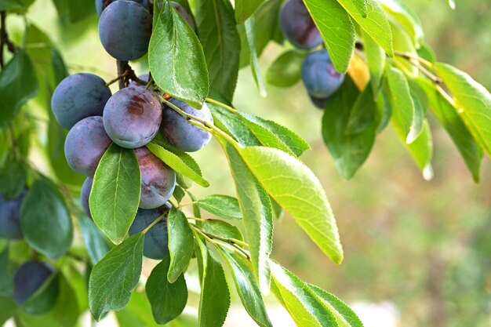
Edge to edge, how wide is the dark blue plum near (132, 117)?
Options: 0.4 centimeters | 3.4 centimeters | 0.8 centimeters | 1.7 centimeters
3.4 centimeters
I'd like the real length of the green leaf near (253, 216), please.
Options: 4.0 centimeters | 8.3 centimeters
8.3 centimeters
Tell me how far into the scene the dark blue plum near (132, 117) sits, measured from the camera.
Options: 27.2 centimeters | 59.4 centimeters
59.4 centimeters
Now find how far the green leaf near (253, 216) is from the dark blue plum near (132, 117).
Options: 20.5 centimeters | 4.6 centimeters | 9.7 centimeters | 43.2 centimeters
9.7 centimeters
